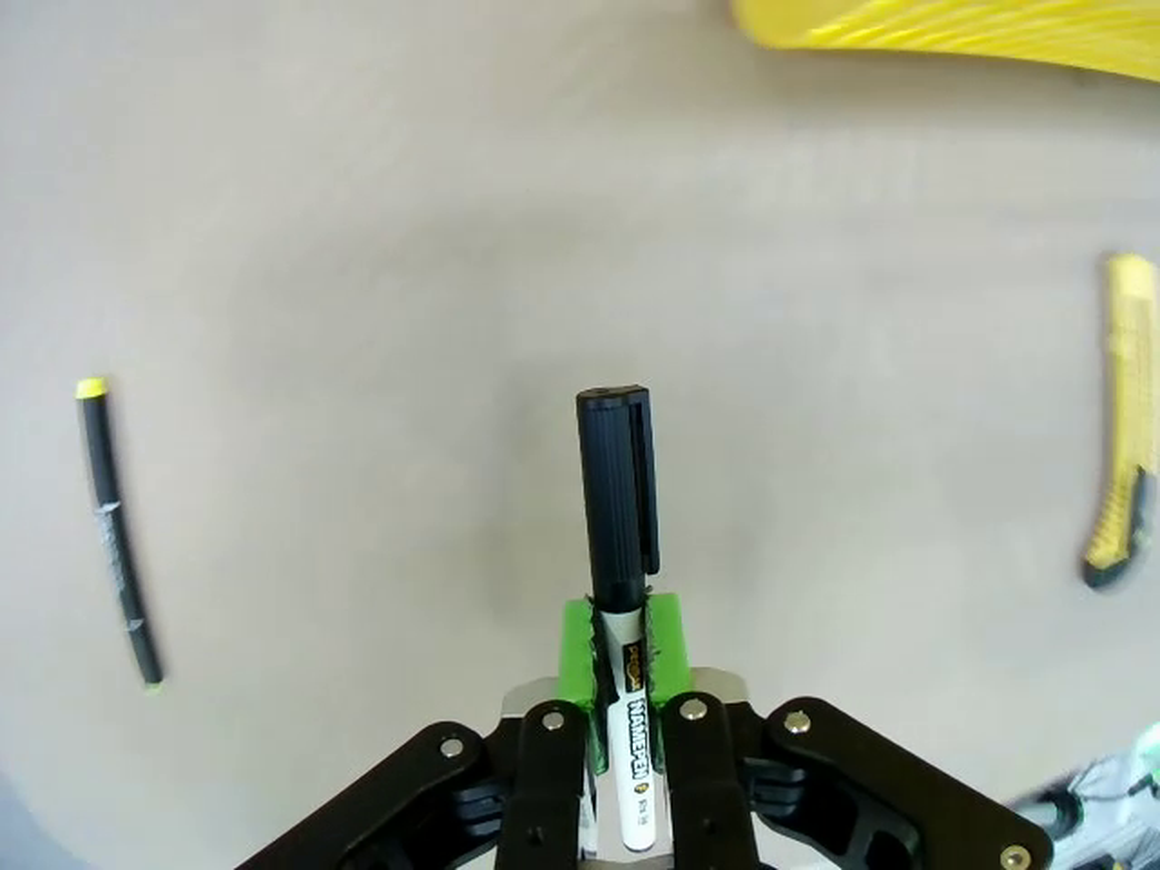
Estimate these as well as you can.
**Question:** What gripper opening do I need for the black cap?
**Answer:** around 0.014 meters

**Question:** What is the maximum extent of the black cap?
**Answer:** around 0.047 meters

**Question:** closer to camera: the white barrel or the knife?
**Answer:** the white barrel

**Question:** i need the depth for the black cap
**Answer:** around 0.131 meters

